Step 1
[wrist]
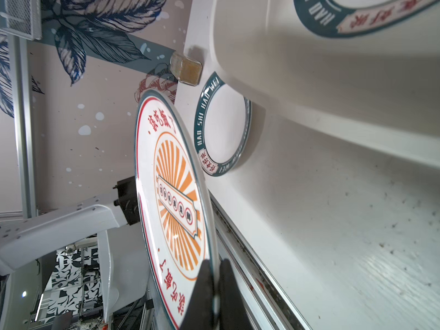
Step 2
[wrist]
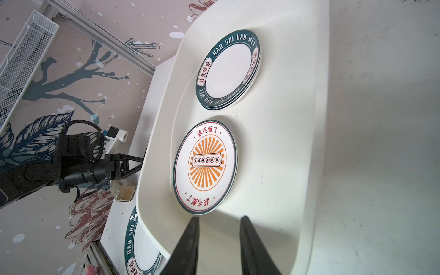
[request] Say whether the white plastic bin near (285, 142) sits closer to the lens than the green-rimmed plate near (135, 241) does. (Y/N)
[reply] Y
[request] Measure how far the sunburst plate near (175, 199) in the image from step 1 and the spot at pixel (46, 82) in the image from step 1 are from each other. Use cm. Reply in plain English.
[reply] approx 57.8 cm
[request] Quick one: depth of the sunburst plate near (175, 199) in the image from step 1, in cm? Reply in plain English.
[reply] About 15.2 cm.
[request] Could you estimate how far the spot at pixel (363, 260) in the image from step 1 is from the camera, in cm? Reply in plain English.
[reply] Depth: 15.9 cm.
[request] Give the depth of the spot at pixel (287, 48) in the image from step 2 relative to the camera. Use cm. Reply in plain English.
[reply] I'd estimate 29.2 cm.
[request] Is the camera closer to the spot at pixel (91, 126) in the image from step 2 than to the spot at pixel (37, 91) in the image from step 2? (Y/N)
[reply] N
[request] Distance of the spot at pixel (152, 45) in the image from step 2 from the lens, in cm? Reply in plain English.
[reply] It's about 63.5 cm away.
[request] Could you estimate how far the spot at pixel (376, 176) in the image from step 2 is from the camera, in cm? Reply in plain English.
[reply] It's 17.5 cm away.
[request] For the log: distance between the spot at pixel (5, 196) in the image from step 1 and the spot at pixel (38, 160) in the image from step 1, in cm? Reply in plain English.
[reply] Estimated: 13.5 cm.
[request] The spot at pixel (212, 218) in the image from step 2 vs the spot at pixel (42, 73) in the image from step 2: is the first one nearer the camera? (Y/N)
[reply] Y
